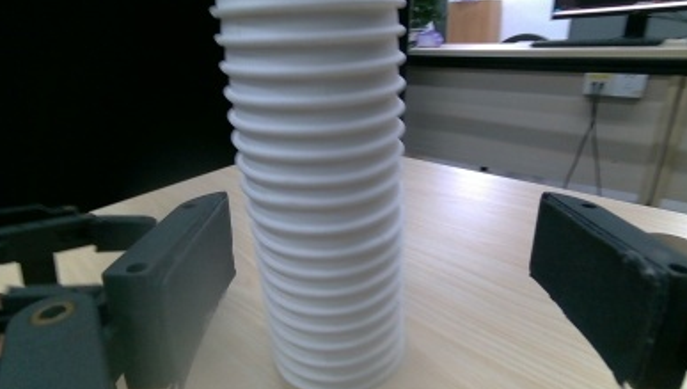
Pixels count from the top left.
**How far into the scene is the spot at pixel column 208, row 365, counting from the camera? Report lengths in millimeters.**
Around 249 millimeters.

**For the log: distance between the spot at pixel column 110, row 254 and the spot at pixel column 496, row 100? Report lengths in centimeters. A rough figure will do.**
Roughly 150 centimeters in a straight line.

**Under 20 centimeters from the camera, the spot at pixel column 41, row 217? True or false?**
False.

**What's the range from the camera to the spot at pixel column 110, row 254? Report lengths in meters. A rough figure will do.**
Its depth is about 0.38 meters.

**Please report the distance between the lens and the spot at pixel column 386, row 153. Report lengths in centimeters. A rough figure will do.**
Somewhere near 18 centimeters.

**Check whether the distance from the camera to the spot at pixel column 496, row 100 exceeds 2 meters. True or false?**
False.

